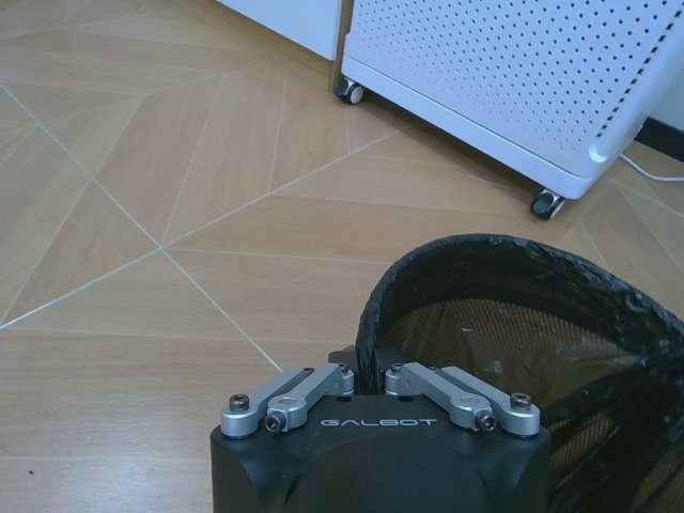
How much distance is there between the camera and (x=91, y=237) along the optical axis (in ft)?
1.933

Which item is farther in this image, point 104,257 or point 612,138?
point 612,138

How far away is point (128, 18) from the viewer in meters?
1.105

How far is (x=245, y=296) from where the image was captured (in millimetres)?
558

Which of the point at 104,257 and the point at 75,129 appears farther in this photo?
the point at 75,129

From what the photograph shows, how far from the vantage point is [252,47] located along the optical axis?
108.4 centimetres

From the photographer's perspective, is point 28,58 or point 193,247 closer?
point 193,247

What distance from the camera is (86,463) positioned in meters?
0.399

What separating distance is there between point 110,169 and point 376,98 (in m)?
0.592

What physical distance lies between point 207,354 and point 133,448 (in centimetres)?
12.1

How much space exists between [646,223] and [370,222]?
0.543 metres

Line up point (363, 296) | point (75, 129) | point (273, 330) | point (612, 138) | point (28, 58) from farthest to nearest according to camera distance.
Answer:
1. point (28, 58)
2. point (75, 129)
3. point (612, 138)
4. point (363, 296)
5. point (273, 330)

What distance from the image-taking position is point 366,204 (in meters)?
0.724

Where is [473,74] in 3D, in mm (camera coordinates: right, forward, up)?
(223, 720, 324)

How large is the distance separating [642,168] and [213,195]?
919 millimetres

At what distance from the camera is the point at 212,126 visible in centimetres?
81.9

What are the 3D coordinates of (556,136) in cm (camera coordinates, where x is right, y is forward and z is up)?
(34.3, 67.6, 20.4)

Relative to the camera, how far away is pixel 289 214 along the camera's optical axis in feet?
2.230

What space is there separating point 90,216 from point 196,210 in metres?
0.149

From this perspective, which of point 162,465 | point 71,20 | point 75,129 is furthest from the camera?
point 71,20

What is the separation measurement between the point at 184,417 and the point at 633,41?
724 millimetres

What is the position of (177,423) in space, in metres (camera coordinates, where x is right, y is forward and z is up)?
(-0.173, 0.436, -0.168)

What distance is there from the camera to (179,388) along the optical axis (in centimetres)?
46.1
